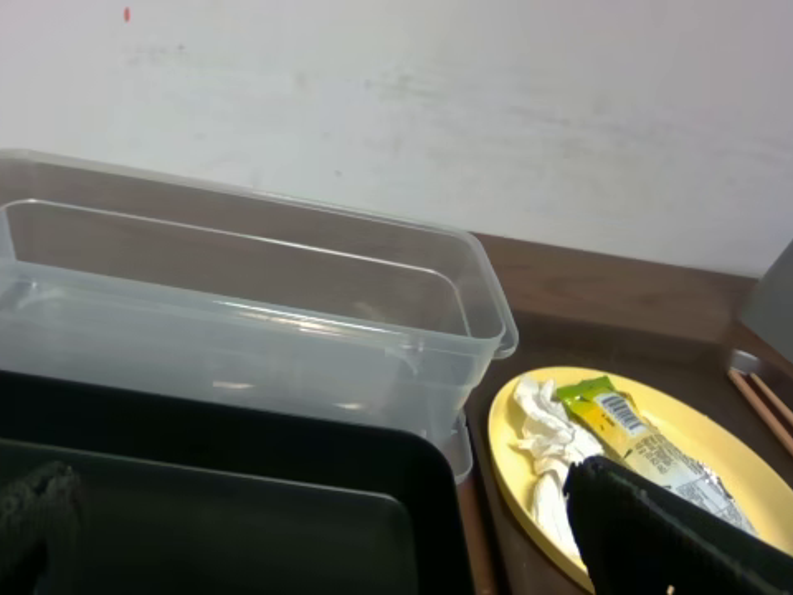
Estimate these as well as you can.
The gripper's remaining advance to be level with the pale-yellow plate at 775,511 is 15.5 centimeters.
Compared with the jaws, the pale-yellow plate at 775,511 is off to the right.
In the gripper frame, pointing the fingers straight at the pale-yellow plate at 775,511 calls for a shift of 26.6 centimeters to the right and 17.7 centimeters down.
